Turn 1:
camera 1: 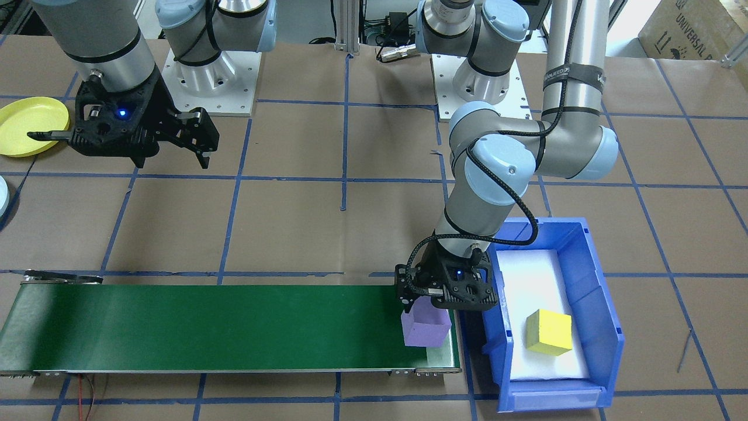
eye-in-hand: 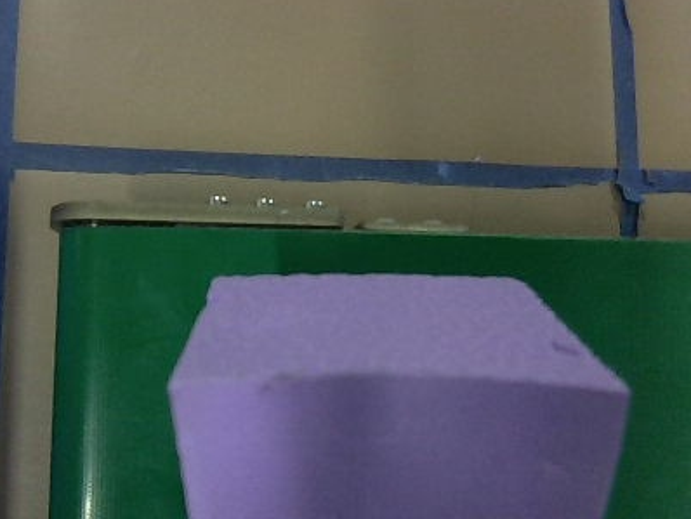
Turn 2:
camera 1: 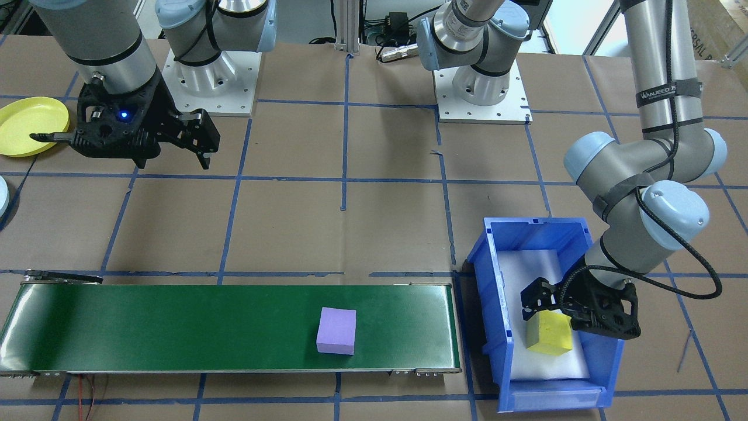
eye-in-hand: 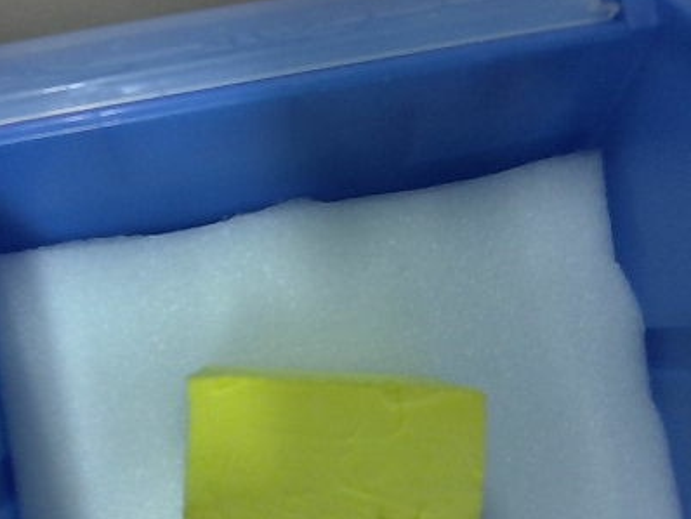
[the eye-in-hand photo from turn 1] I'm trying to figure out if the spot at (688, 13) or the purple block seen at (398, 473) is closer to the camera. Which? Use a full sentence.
Of the spot at (688, 13) and the purple block seen at (398, 473), the shallower in depth is the purple block seen at (398, 473).
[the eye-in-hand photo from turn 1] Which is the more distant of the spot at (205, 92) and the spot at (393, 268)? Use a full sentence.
Seen from the camera, of the spot at (205, 92) and the spot at (393, 268) the further one is the spot at (205, 92).
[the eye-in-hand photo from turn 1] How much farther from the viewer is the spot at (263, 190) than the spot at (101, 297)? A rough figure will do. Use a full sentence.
The offset in depth of the spot at (263, 190) relative to the spot at (101, 297) is 0.08 metres.
